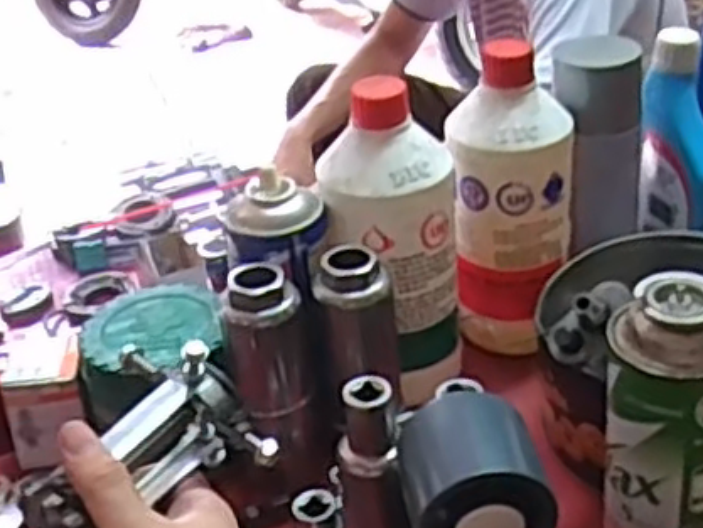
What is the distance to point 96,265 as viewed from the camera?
194.4 cm

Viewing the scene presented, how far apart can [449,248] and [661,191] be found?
0.217 metres

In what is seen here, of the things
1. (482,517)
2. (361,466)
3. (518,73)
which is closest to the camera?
(482,517)

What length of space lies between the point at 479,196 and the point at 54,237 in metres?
1.527

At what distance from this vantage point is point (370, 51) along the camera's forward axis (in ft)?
5.521

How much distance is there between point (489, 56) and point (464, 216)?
0.112 m

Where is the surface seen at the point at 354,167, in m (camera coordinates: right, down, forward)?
(0.002, -0.061, 0.649)

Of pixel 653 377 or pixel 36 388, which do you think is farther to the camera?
pixel 36 388

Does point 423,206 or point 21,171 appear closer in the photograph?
point 423,206

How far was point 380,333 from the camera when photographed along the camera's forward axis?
637 mm

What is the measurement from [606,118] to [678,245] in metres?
0.104

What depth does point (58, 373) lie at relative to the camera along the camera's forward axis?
66.7cm

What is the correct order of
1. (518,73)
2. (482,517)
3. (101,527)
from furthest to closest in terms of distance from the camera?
(518,73) → (101,527) → (482,517)

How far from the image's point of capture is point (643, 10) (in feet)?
4.579

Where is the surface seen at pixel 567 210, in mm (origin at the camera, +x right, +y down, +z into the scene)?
(154, -38, 729)

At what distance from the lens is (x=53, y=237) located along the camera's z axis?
6.830 ft

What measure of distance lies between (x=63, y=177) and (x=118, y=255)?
452 mm

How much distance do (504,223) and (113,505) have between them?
346mm

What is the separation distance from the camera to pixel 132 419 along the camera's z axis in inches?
20.61

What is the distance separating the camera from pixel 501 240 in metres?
0.716

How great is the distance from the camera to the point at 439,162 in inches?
25.74

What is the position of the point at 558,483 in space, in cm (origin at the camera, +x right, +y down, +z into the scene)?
(13.3, 14.1, 66.2)

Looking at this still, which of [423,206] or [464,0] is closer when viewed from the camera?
[423,206]
